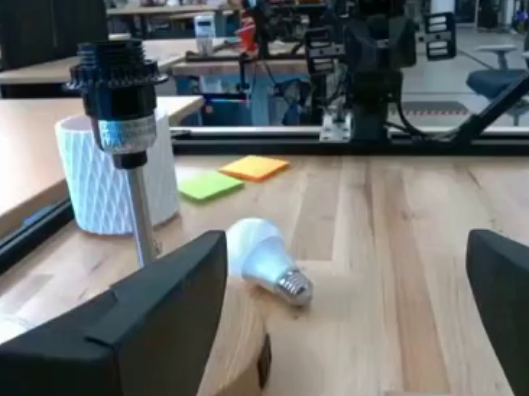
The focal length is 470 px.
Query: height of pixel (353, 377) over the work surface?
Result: 0.0cm
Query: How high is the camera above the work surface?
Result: 24.1cm
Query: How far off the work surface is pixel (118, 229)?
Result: 2.0cm
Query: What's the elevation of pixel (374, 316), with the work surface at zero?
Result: 0.0cm
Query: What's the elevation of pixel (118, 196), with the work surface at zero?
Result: 5.8cm
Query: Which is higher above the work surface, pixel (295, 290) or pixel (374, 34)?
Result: pixel (374, 34)
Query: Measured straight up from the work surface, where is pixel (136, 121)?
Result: 18.5cm
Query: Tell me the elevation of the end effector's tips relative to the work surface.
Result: 18.7cm
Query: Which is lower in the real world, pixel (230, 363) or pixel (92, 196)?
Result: pixel (230, 363)
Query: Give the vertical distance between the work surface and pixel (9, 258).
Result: 1.7cm
